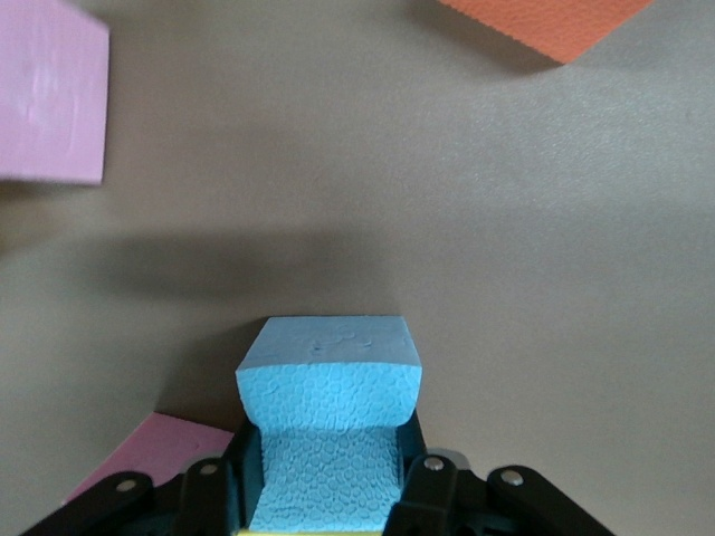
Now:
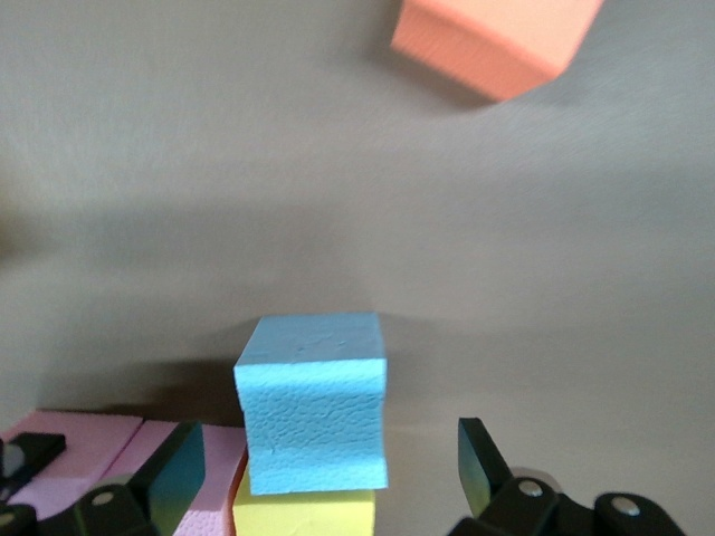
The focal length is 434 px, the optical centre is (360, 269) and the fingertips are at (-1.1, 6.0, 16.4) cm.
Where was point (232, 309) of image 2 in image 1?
[237, 311]
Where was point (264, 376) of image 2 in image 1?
[274, 380]
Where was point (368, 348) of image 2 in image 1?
[397, 350]
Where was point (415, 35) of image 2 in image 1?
out of view
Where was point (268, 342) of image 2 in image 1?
[278, 343]
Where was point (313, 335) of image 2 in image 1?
[332, 336]
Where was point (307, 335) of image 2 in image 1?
[325, 336]
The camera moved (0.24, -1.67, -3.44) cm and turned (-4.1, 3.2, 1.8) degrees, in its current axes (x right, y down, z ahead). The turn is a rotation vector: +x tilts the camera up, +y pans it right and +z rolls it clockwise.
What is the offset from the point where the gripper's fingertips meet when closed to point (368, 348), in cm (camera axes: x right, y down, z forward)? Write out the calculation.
Match in image 1: (397, 350)
Lens distortion: small
Corrected for the turn = (397, 350) rotated by (4.1, -3.2, -1.8) degrees = (374, 317)
Shift in y = 317 - 348 = -31 px
Pixels from centre = 317 - 269 = 48 px
Depth = (focal length * move down - pixels from centre * move ahead) / shift = (434 * (-1.67) - 48 * (-3.44)) / (-31) = (-724.78 - (-165.12)) / (-31) = -559.66 / (-31) = 18.1 cm
Right of the camera = (x - centre x) * depth / focal length = (368 - 360) * 18.1 / 434 = 0.3 cm
Down from the camera = (y - centre y) * depth / focal length = (348 - 269) * 18.1 / 434 = 3.3 cm
From the fingertips = (right, down, depth) - fingertips = (0.3, 3.3, 18.1) - (-1.1, 6.0, 16.4) = (1.4, -2.7, 1.7) cm
Would closing now pinch that exact spot? no
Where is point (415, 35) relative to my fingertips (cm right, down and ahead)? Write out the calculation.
Match in image 1: out of view, so can't triangulate
Depth by eye: about 17.6 cm
Right of the camera = (x - centre x) * depth / focal length = (415 - 360) * 17.6 / 434 = 2.2 cm
Down from the camera = (y - centre y) * depth / focal length = (35 - 269) * 17.6 / 434 = -9.5 cm
From the fingertips = (right, down, depth) - fingertips = (2.2, -9.5, 17.6) - (-1.1, 6.0, 16.4) = (3.3, -15.5, 1.2) cm
Would closing now pinch that exact spot? no
